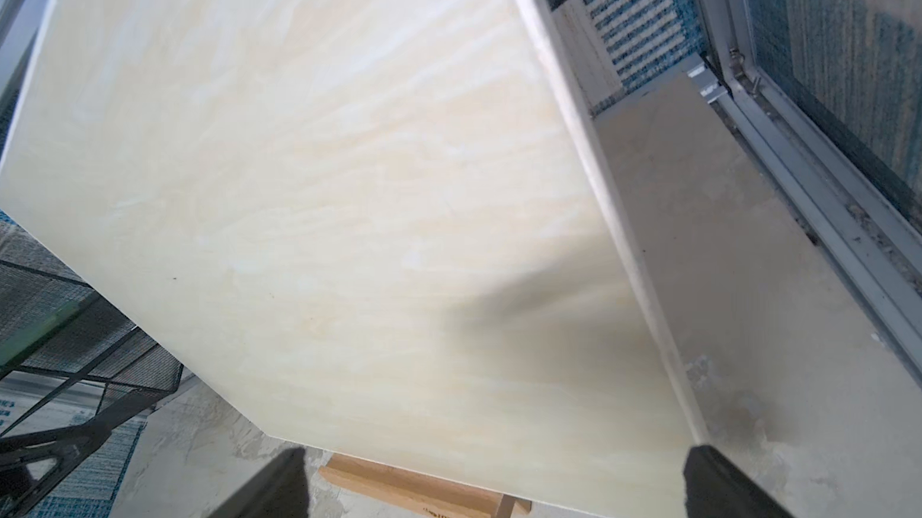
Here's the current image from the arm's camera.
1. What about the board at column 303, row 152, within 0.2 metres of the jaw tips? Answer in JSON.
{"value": true}
